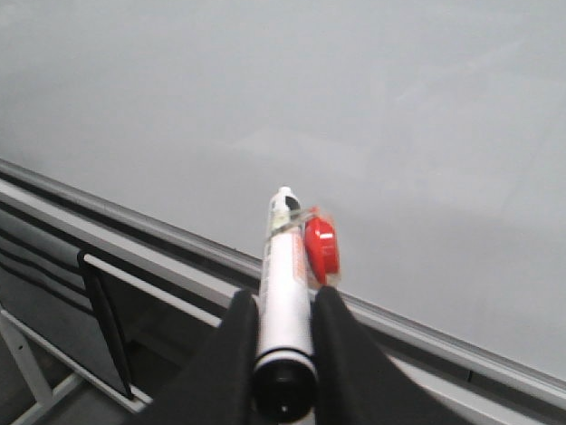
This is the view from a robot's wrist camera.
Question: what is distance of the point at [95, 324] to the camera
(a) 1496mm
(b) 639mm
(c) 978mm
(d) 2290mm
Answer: b

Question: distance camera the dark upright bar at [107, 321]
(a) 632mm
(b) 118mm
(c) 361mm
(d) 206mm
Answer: a

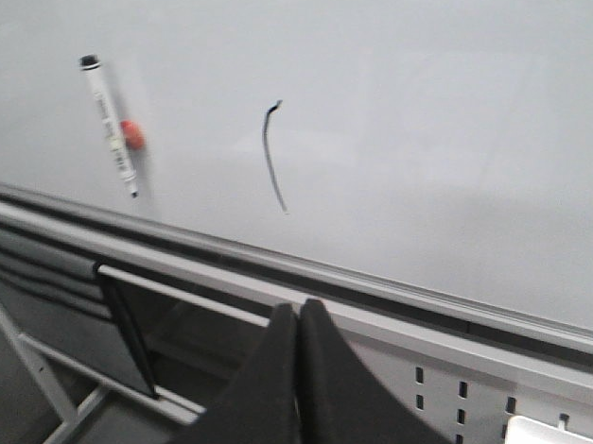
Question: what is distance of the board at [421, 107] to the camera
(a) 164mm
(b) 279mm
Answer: b

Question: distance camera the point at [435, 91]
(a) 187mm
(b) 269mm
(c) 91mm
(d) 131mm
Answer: b

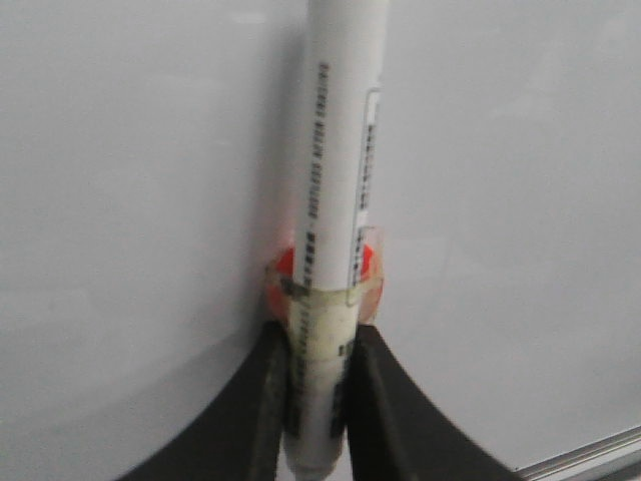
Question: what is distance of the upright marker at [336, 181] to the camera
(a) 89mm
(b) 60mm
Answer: a

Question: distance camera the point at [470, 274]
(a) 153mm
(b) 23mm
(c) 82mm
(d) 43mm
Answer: a

